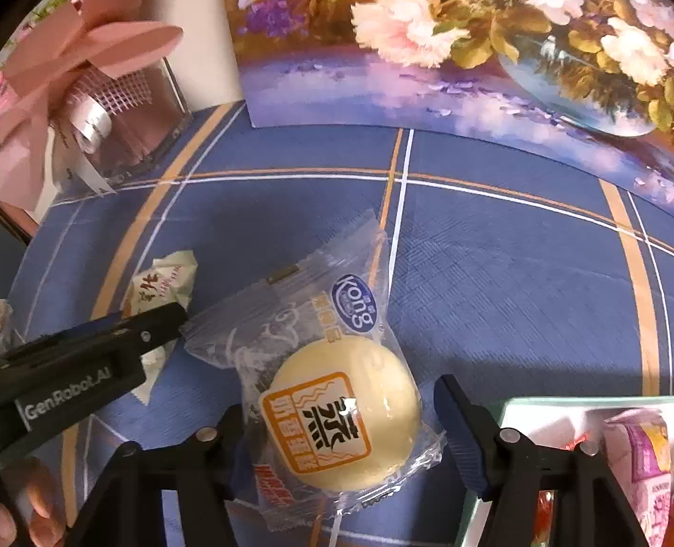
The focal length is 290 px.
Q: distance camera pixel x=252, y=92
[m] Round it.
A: I'd estimate 0.23 metres.
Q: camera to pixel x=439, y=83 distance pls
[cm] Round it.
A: That's 18 centimetres.
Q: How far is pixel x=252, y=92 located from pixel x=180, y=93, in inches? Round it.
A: Approximately 6 inches.
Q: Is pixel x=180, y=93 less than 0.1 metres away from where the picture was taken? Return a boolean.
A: false
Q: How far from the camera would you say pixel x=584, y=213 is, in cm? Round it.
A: About 16 centimetres from the camera.
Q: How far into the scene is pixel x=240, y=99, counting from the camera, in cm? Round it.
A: I'd estimate 31 centimetres.
